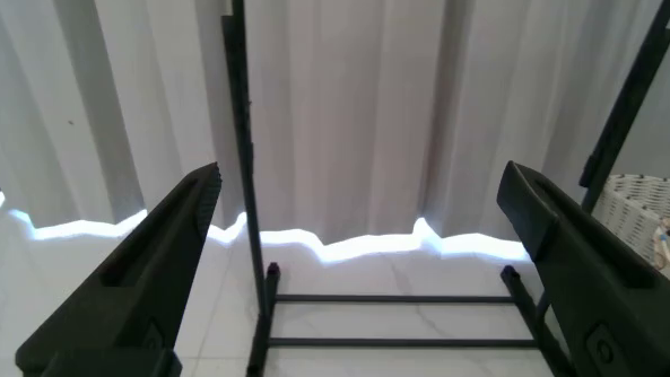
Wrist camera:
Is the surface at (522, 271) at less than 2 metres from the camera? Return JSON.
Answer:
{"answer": true}
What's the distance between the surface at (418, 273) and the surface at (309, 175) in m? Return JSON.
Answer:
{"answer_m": 0.452}
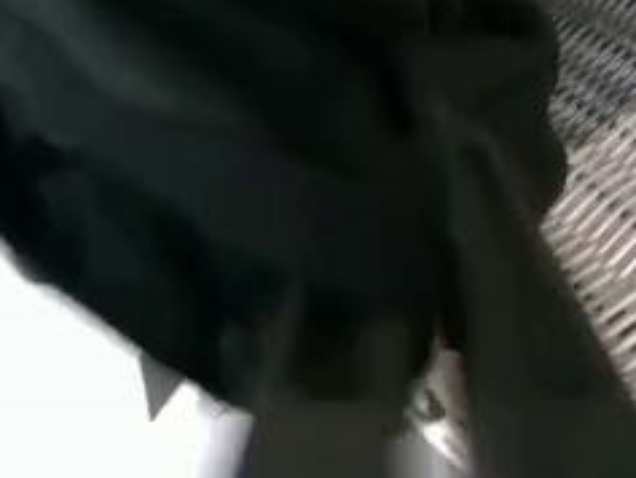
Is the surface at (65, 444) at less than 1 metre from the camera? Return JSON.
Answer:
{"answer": true}
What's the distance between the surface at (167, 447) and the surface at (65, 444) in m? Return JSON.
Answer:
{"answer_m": 0.082}
